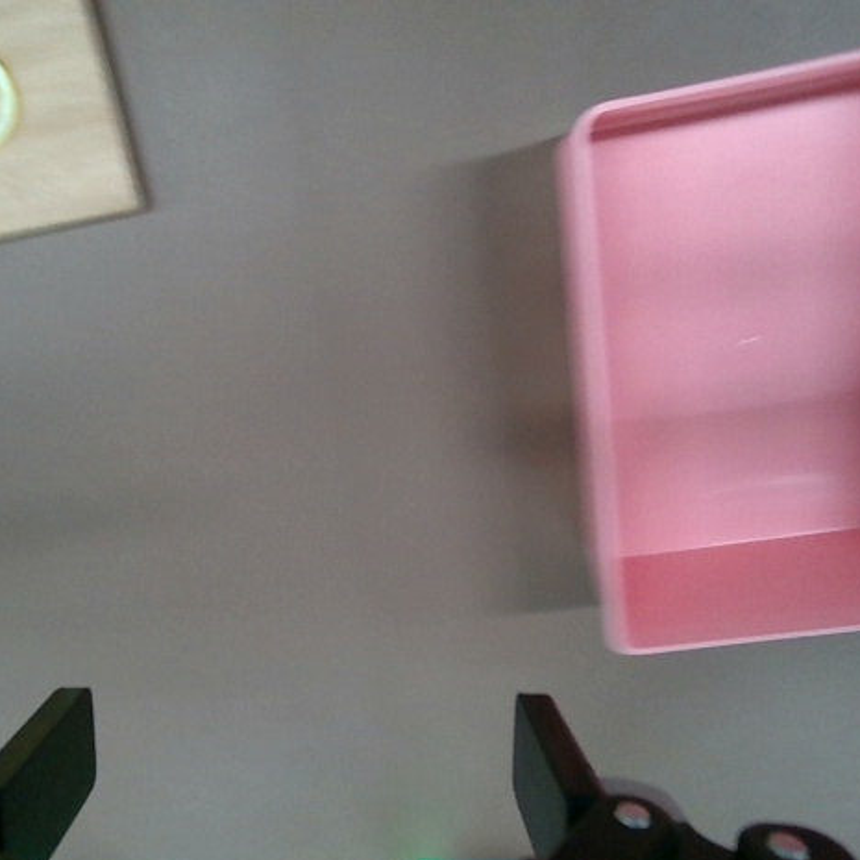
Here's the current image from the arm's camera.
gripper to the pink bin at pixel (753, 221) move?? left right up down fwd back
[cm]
right: 25.9 centimeters, then up: 16.6 centimeters, then forward: 29.5 centimeters
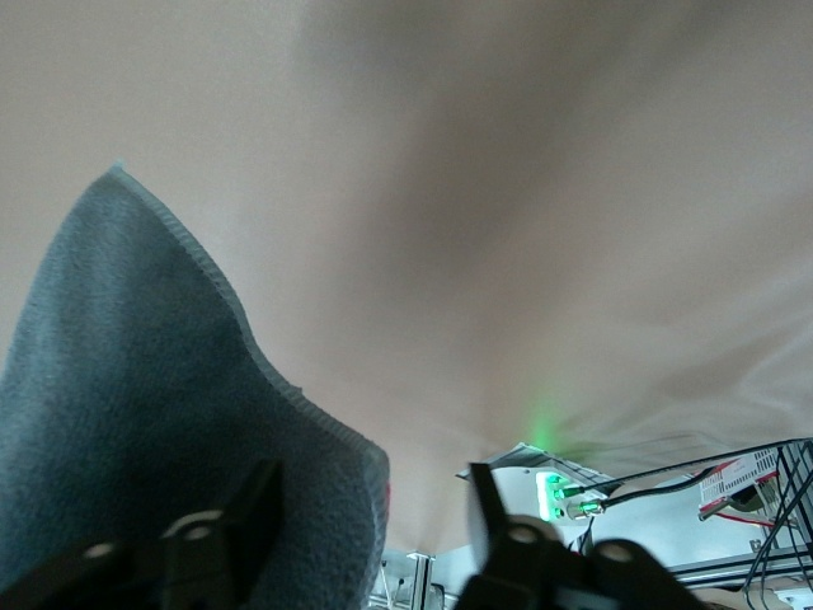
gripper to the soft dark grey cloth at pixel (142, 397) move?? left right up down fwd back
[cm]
left: 7.9 centimeters, then up: 2.9 centimeters, then forward: 0.5 centimeters
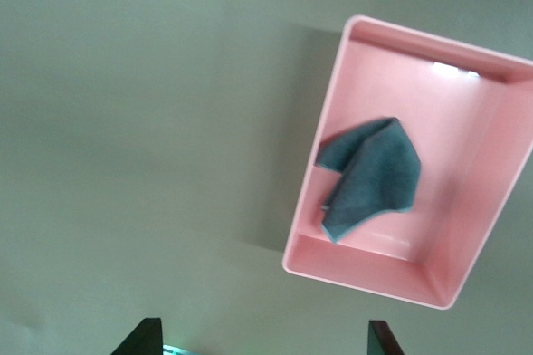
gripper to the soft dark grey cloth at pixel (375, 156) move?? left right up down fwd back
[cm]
right: 12.8 centimeters, then up: 8.3 centimeters, then forward: 32.7 centimeters
